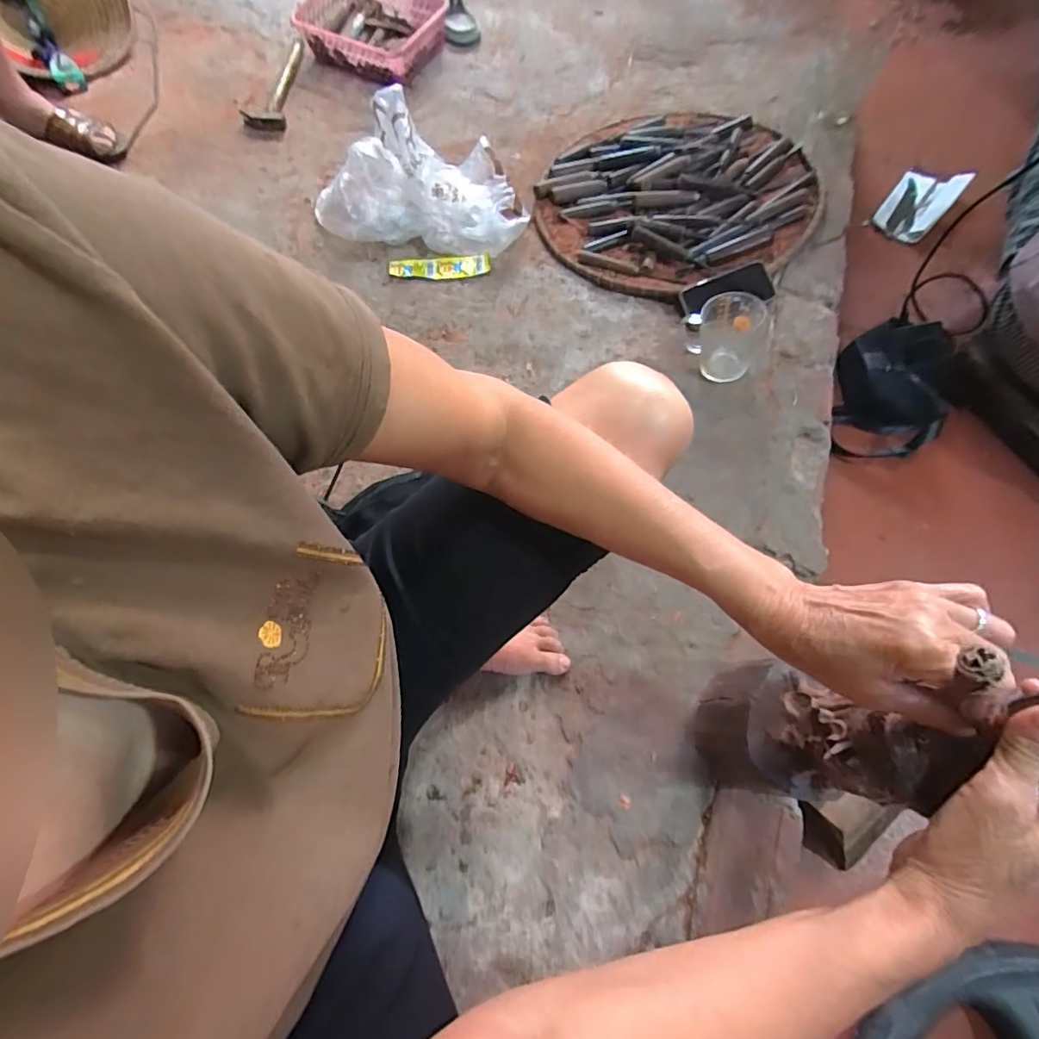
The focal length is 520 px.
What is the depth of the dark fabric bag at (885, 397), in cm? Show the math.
Endpoints: (892, 317), (892, 457)
Actual span ≈ 23.0 cm
Span in pixels = 457 - 317 = 140 px
Depth = focal length × actual span / span in pixels = 520 × 23.0 / 140 = 85.4 cm
